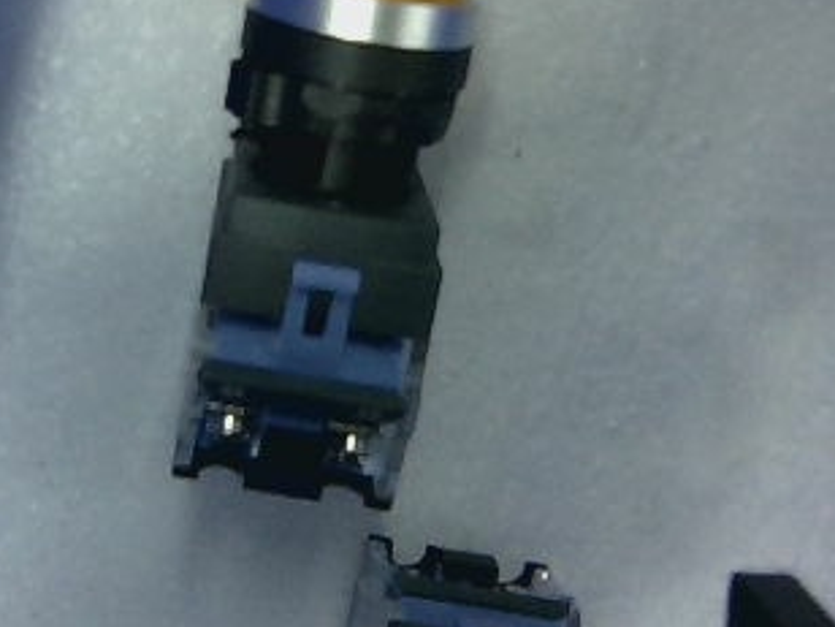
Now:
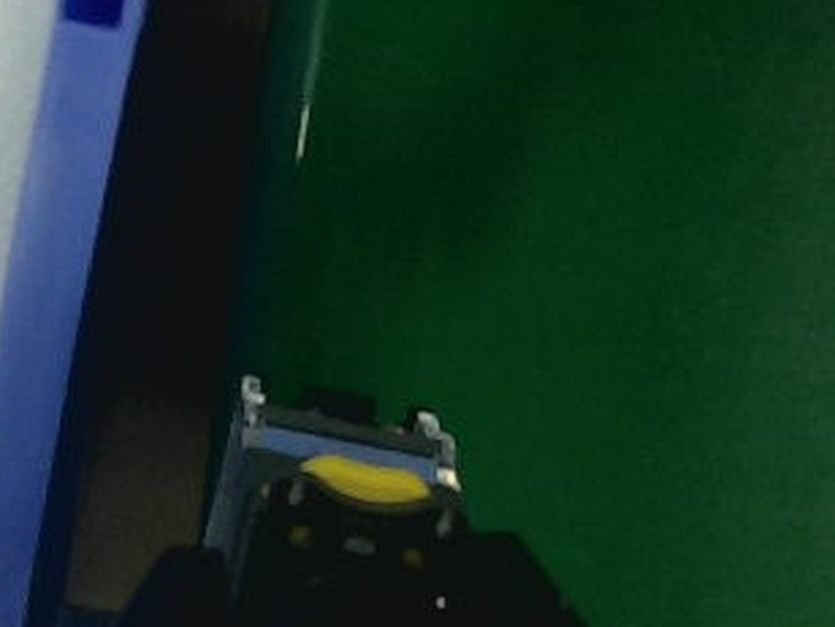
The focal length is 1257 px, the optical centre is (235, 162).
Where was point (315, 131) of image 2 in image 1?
out of view
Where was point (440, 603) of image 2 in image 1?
moved
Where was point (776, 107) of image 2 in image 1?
out of view
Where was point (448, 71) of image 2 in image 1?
out of view
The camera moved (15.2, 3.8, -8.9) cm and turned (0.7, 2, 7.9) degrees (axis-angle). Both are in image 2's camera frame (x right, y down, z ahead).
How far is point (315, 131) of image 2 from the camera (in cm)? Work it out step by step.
Same point in image 1: out of view, so can't triangulate
Depth ≈ 25.0 cm
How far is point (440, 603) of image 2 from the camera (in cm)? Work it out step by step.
Same point in image 1: it moved, so can't triangulate
Depth ≈ 14.1 cm
